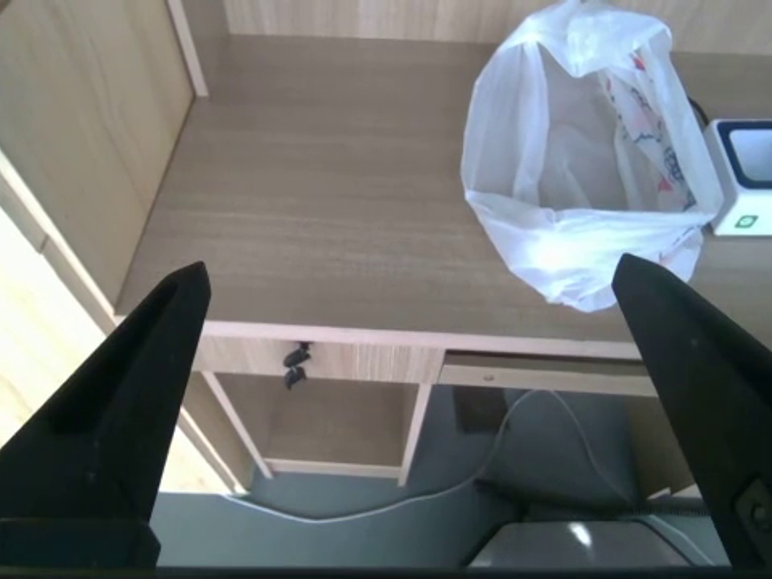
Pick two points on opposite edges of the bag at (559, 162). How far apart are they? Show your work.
True span ≈ 21.7 cm
Opposite edges: (465, 194), (695, 117)
Span in pixels = √((695 − 465)² + (194 − 117)²) = 243 px
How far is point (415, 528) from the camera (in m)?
1.040
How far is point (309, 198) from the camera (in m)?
0.572
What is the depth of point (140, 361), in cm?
9.5
